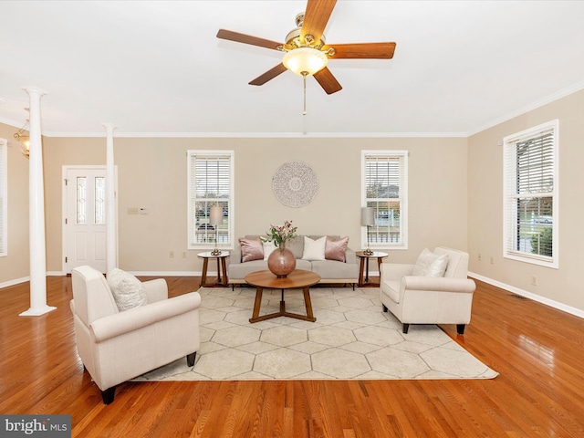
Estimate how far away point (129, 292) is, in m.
2.027
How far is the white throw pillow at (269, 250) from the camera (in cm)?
479.9
